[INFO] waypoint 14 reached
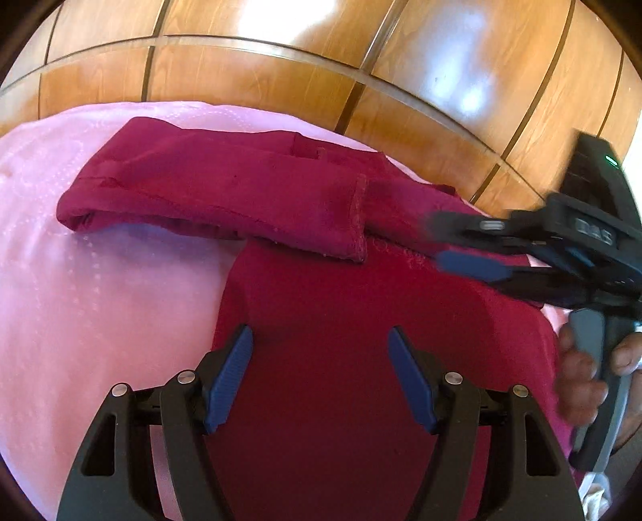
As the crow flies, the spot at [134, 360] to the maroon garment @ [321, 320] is 104 millimeters.
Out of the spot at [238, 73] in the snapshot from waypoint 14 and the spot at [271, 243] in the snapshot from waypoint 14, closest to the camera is the spot at [271, 243] in the snapshot from waypoint 14.
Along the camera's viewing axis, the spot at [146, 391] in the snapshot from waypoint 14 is 67 millimeters out.
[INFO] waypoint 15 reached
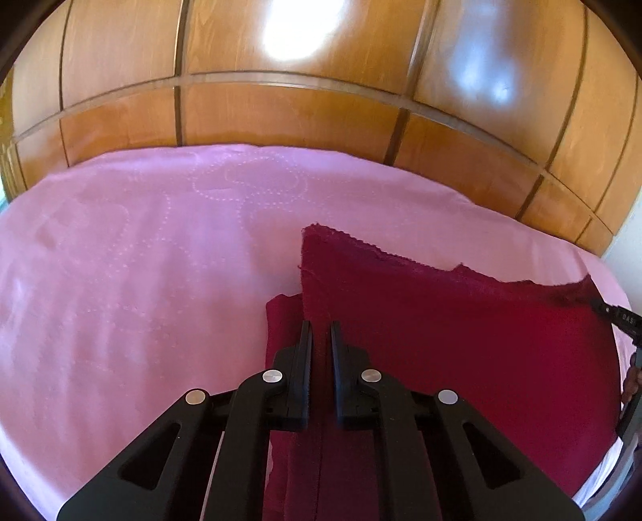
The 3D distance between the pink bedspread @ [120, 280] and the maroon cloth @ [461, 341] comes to 294 millimeters.
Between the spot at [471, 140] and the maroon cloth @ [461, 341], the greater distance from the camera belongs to the spot at [471, 140].
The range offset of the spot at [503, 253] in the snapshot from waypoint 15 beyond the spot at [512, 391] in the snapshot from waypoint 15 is 155 millimeters.
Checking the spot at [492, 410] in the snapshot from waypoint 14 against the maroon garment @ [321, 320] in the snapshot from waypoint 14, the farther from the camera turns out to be the maroon garment @ [321, 320] in the snapshot from waypoint 14.
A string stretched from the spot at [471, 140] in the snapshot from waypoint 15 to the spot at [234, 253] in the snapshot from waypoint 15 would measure 461 millimeters.
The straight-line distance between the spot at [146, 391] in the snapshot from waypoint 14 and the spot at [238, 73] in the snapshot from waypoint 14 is 474 millimeters.
